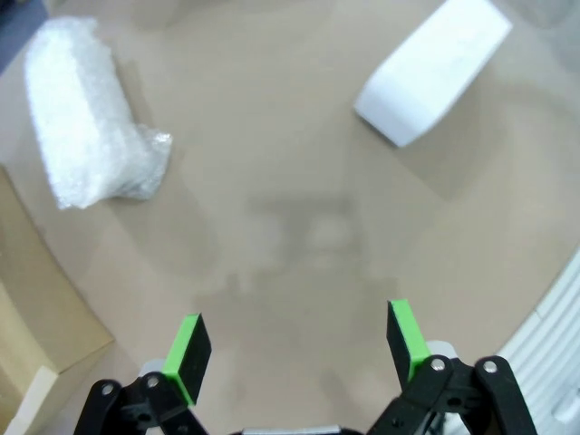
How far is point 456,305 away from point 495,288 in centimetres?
4.1

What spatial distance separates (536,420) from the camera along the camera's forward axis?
373 millimetres

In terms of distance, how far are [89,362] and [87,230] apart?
116 millimetres

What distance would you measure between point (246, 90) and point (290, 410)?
270mm

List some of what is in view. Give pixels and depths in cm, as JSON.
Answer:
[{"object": "brown cardboard box", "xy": [36, 308], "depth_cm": 19.6}]

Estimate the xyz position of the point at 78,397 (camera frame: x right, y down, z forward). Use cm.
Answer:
(-22.0, 17.9, 25.2)

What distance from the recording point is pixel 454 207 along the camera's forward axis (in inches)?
9.74

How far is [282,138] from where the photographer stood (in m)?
0.25

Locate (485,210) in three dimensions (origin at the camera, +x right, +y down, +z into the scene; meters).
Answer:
(0.163, -0.010, 0.247)

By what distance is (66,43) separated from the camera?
181mm

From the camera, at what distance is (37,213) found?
258 mm

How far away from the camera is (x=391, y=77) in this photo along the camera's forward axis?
182 mm

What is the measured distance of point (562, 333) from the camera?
1.225 feet

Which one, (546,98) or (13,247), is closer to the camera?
(13,247)

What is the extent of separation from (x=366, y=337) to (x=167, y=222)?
0.606ft

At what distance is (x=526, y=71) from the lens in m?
0.25
